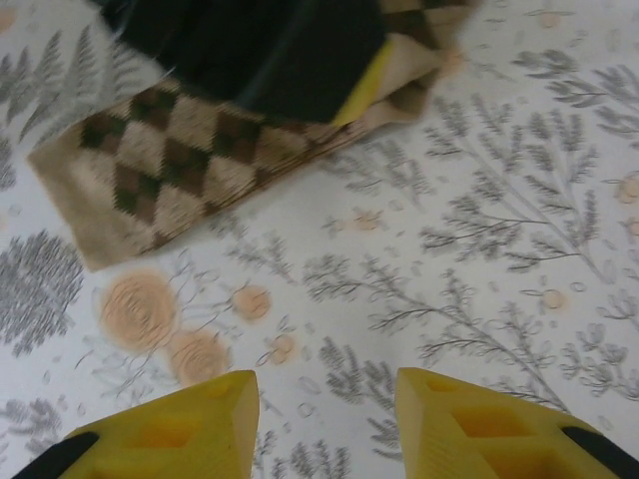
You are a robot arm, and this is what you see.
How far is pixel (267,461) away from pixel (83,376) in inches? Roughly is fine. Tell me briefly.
Measured point to point, pixel (267,461) and pixel (83,376) are 4in apart.
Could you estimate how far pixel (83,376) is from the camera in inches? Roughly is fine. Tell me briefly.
From the viewpoint of this photo, pixel (83,376) is 8in away.
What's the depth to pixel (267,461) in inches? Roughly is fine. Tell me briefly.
Seen from the camera, pixel (267,461) lies at a depth of 7in.
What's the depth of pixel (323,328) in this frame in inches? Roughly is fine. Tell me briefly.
Measured from the camera, pixel (323,328) is 7in away.
